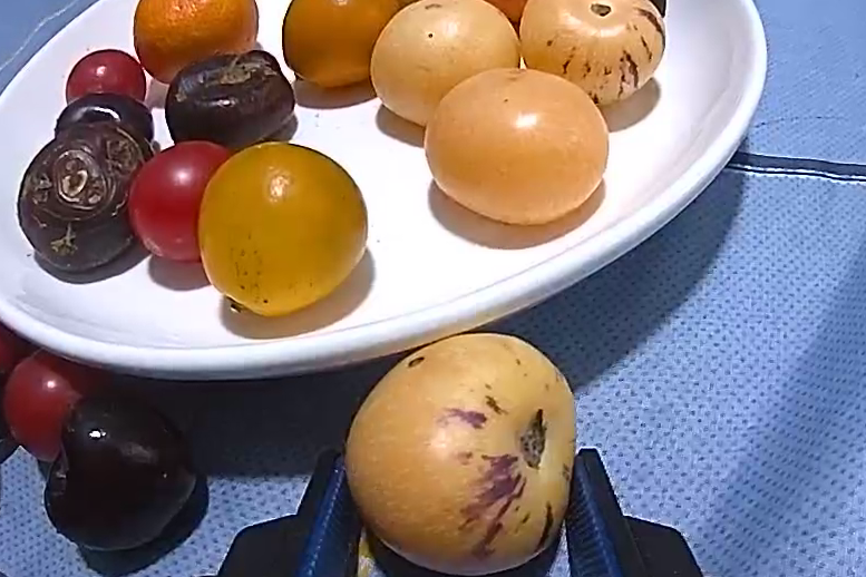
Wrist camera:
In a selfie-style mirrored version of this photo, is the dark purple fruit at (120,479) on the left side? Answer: no
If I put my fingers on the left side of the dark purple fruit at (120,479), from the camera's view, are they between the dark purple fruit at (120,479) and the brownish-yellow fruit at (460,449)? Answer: no
